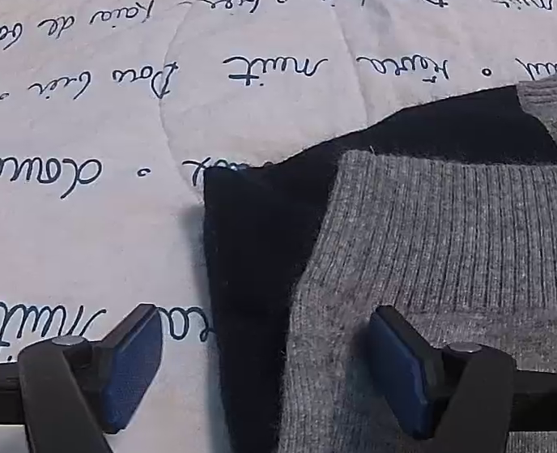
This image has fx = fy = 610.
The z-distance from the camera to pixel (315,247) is 6.6 inches.
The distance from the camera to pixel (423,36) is 10.3 inches.
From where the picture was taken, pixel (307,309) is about 5.9 inches away.
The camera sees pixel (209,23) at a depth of 11.1 inches.
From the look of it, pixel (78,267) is 7.4 inches from the camera.
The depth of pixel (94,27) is 11.5 inches.
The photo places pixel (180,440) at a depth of 5.9 inches.
